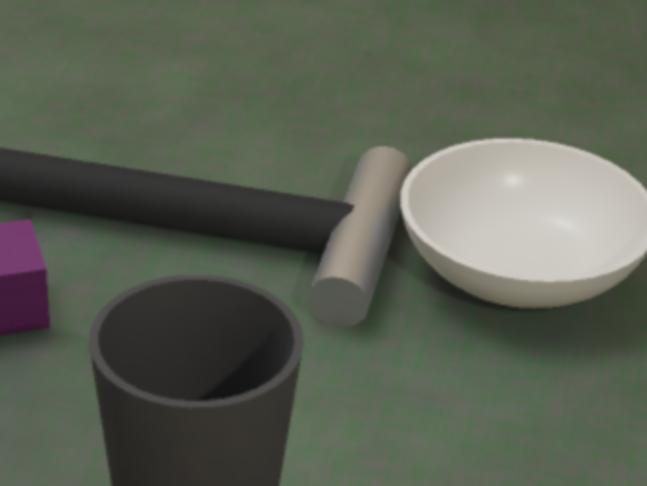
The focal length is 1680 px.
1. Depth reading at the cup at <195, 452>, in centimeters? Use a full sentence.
The distance between the camera and the cup at <195, 452> comes out to 52.4cm.
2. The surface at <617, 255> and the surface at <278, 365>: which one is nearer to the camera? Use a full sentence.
Weighing the surface at <617, 255> against the surface at <278, 365> for camera distance, the nearer is the surface at <278, 365>.
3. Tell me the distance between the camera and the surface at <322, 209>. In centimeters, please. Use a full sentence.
The surface at <322, 209> appears at a camera distance of 76.6cm.
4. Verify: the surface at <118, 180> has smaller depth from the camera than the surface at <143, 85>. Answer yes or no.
yes
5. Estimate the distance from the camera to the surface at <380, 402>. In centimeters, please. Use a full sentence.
The z-distance from the camera to the surface at <380, 402> is 69.6cm.
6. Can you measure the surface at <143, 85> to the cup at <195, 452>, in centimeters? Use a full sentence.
The distance from the surface at <143, 85> to the cup at <195, 452> is 40.8cm.
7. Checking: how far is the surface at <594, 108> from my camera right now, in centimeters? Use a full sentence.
The distance between the camera and the surface at <594, 108> comes out to 90.2cm.
